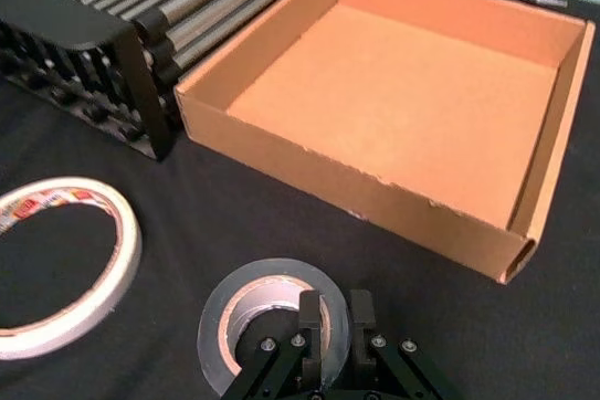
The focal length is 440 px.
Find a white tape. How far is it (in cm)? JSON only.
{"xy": [38, 338], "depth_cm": 18.2}
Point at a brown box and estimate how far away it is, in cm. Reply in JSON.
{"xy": [409, 98], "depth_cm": 29.9}
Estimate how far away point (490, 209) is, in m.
0.241
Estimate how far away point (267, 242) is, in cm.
22.6
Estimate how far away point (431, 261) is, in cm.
22.0
